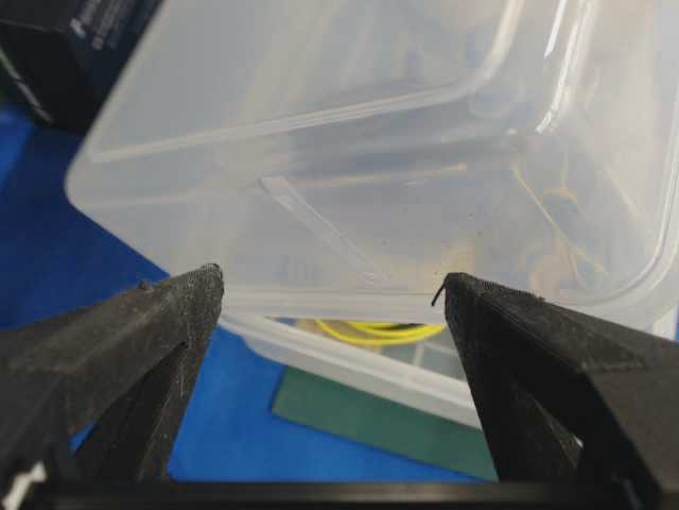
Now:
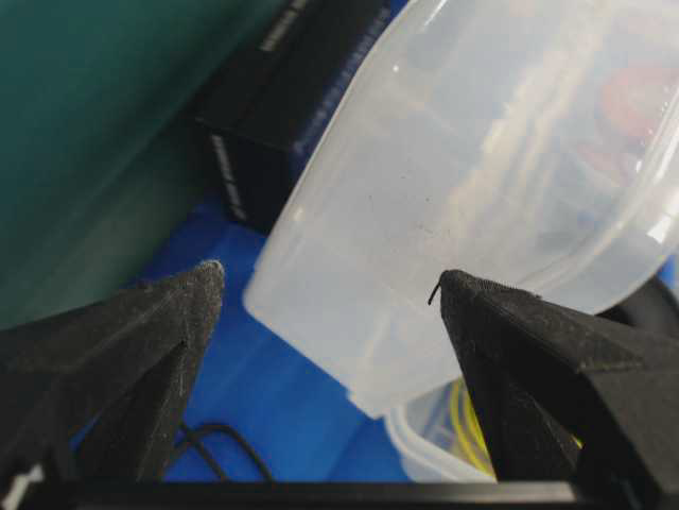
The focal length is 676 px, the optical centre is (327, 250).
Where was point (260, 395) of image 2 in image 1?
hidden
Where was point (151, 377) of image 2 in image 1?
on the gripper
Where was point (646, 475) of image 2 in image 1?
on the gripper
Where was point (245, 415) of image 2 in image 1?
hidden
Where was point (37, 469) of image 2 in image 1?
on the gripper
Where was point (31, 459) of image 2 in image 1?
on the gripper
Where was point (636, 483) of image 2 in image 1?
on the gripper
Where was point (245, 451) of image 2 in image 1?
hidden
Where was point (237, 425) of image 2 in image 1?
hidden
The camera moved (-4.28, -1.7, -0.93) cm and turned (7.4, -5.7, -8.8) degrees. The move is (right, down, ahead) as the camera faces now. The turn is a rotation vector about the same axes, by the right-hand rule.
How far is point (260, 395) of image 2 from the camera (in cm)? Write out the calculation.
Match in image 1: hidden, so can't triangulate
Depth by eye ≈ 36.4 cm
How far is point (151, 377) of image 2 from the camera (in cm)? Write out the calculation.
Match in image 1: it moves with the camera, so can't triangulate
Depth by eye ≈ 13.7 cm
